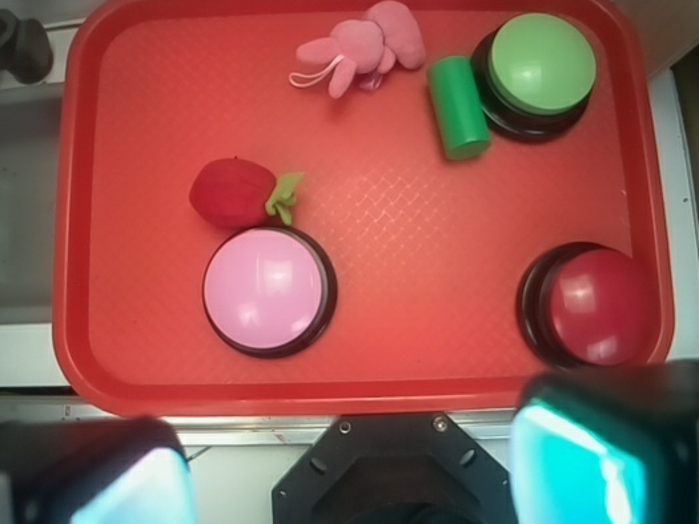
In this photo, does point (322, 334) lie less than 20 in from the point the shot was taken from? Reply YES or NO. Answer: YES.
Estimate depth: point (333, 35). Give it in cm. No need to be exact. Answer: 28 cm, roughly.
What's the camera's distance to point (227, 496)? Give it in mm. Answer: 275 mm from the camera.
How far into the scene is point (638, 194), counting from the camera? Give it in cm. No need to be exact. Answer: I'd estimate 30 cm.
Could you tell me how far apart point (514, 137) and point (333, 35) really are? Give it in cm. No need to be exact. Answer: Approximately 14 cm.
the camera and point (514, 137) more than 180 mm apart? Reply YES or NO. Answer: YES.
